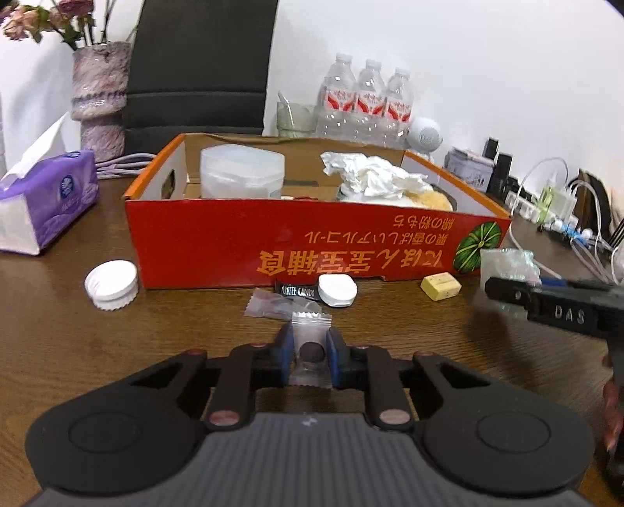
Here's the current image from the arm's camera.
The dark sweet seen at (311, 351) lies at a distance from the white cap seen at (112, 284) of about 14.5 centimetres.
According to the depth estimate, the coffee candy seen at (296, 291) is 20.8 centimetres from the camera.
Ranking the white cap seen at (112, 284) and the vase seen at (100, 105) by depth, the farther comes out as the vase.
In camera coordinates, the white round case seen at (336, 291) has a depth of 20.7 centimetres.
